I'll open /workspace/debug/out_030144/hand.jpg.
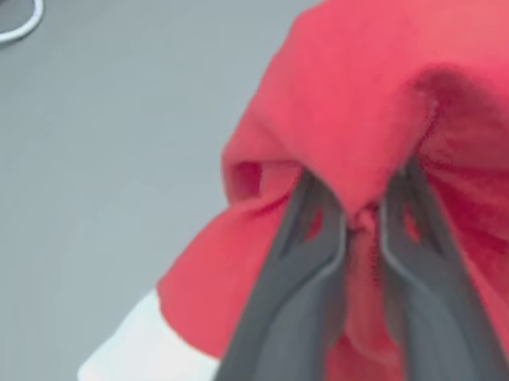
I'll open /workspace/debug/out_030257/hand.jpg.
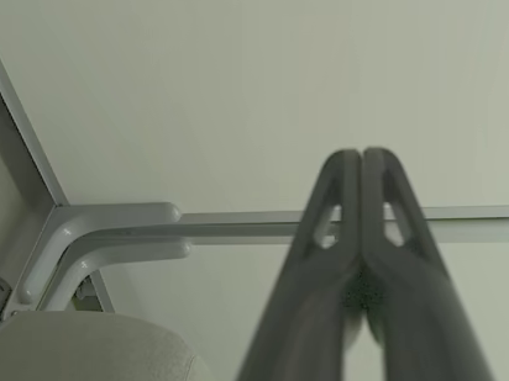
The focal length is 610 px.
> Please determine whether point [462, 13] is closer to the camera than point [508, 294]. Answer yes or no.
yes
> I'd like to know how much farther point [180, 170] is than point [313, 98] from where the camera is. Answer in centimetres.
11.4 cm
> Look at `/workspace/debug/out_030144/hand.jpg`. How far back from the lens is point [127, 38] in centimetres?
53.9 cm
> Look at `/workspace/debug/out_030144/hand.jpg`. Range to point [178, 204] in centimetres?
47.1 cm
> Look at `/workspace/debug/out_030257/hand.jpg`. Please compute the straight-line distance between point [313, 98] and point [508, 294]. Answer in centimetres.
48.2 cm
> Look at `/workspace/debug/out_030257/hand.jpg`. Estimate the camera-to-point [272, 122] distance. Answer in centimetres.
78.4 cm
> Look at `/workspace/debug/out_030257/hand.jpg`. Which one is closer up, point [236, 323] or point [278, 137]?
point [278, 137]
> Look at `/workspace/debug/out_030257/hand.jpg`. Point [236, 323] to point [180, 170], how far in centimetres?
33.5 cm
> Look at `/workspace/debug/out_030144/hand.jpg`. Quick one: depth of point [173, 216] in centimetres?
46.9 cm
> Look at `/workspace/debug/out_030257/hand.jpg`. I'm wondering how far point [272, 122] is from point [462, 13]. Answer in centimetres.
27.7 cm
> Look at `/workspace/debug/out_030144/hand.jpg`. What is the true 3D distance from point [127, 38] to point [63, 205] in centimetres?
15.1 cm
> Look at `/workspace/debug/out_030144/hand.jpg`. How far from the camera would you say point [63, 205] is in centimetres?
49.8 cm
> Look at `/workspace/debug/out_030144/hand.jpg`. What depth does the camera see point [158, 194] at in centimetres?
47.9 cm
